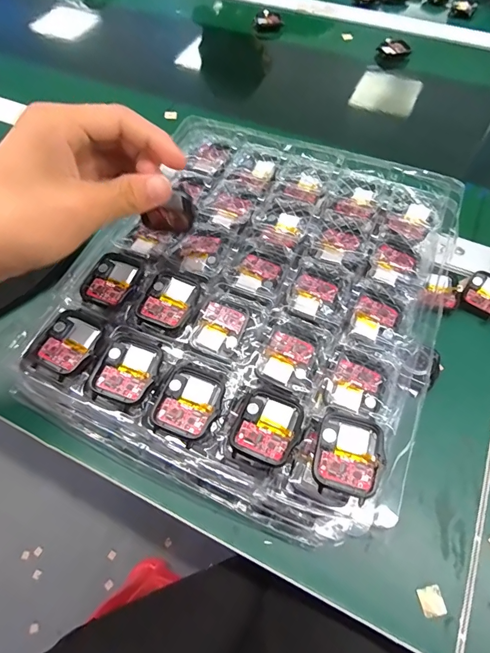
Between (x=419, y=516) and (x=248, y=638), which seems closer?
(x=419, y=516)

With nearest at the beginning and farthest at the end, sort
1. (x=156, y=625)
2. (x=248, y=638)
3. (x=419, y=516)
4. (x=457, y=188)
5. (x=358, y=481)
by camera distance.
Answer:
(x=358, y=481), (x=419, y=516), (x=457, y=188), (x=248, y=638), (x=156, y=625)

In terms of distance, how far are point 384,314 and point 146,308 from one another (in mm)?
177

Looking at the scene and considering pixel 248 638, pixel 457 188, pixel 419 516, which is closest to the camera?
pixel 419 516

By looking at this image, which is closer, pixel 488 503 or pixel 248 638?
pixel 488 503

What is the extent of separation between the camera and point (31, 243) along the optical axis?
0.209m

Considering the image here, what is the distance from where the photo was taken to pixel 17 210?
198 millimetres

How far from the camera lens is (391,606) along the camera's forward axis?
0.245 m

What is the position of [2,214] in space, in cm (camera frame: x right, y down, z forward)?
(-12.7, -5.9, 19.8)

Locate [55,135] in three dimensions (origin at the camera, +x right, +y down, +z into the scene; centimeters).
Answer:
(-10.2, -10.3, 20.1)

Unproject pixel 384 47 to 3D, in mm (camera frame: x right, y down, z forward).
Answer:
(207, -414, 542)

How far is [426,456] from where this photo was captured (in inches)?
11.20

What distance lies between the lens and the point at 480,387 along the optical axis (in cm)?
30.8

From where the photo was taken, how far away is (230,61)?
1.015 meters

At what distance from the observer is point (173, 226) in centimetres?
27.1

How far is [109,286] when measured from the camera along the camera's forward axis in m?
0.281

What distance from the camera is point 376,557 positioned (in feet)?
0.844

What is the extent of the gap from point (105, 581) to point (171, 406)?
0.877 meters

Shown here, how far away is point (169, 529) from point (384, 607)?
769mm

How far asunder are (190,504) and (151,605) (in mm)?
228

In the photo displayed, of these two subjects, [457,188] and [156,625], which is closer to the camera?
[457,188]

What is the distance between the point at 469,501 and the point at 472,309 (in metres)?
0.163

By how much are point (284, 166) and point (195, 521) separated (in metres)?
0.310
